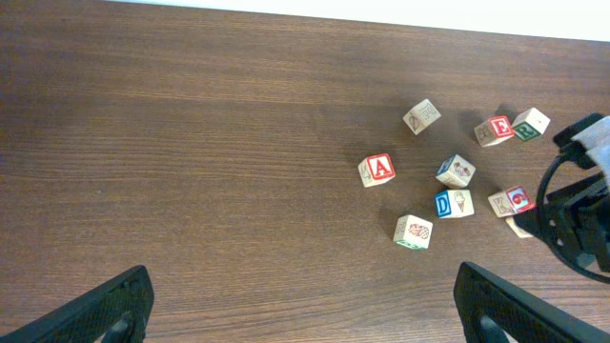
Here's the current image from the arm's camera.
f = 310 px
distance camera to the surface at <166, 135> ... 372 millimetres
range to the surface at <44, 50> ... 380 millimetres
the surface at <217, 84> depth estimate ... 405 millimetres
the surface at <192, 47>/the surface at <128, 208> closer to camera ... the surface at <128, 208>
